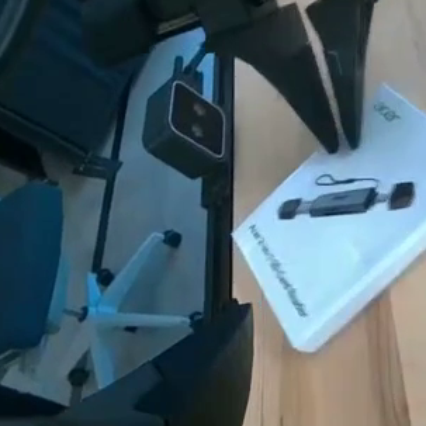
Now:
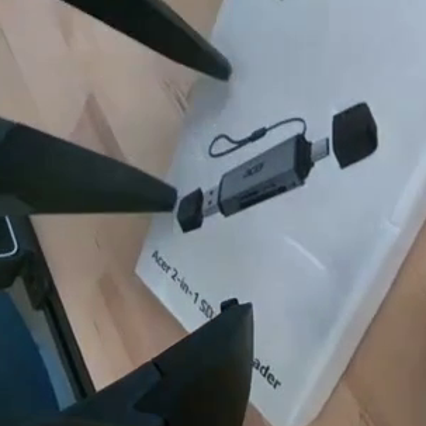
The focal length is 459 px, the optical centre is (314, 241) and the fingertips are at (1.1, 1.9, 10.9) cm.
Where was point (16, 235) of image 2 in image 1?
[225, 147]
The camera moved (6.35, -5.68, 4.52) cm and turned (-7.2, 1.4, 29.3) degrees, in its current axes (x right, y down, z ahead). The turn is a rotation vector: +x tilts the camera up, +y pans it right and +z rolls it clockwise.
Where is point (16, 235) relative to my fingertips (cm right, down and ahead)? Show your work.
Same point in image 1: (225, 147)
Lens distortion: small
With the camera's turn undone = (225, 147) rotated by (7.2, -1.4, -29.3) degrees = (161, 148)
Disparity in x = 161 - 16 = 145 px
Pixels from centre = 161 - 314 = -153 px
Depth = (focal length · move right - pixels from centre · move ahead) / disparity = (459 · 6.35 - (-153) · 4.52) / 145 = (2914.65 - (-691.56)) / 145 = 3606.21 / 145 = 24.9 cm
Right of the camera ≈ -16.4 cm
Down from the camera ≈ -0.4 cm
Offset = (right, down, depth) - fingertips = (-16.4, -0.4, 24.9) - (1.1, 1.9, 10.9) = (-17.5, -2.3, 14.0) cm
Would the fingertips close on that exact spot? no
